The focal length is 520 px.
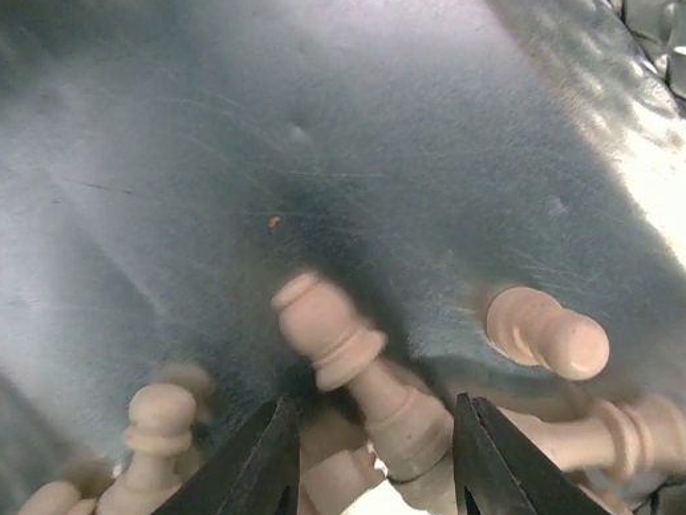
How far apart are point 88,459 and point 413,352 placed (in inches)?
2.70

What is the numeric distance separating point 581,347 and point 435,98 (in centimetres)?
5.8

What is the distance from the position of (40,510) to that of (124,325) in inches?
1.43

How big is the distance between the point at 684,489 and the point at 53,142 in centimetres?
15.1

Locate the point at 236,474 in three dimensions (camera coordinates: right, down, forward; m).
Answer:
(-0.013, 0.027, 0.067)

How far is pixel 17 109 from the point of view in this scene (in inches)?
4.02

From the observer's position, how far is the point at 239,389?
10.8 centimetres

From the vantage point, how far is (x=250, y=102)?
10.6 cm

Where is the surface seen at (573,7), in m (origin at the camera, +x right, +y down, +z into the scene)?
(0.051, -0.055, 0.110)

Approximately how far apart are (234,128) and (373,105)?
2.9 cm

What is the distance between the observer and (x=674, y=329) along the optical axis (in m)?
0.115

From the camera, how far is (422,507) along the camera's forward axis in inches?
3.80

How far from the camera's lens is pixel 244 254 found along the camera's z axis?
10.7 centimetres

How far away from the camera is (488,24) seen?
0.358 ft

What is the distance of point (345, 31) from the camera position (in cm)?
10.7

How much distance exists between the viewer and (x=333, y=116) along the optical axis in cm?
10.7

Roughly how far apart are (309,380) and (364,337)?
0.057 ft

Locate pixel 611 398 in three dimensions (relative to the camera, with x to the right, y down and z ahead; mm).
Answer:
(61, 32, 115)
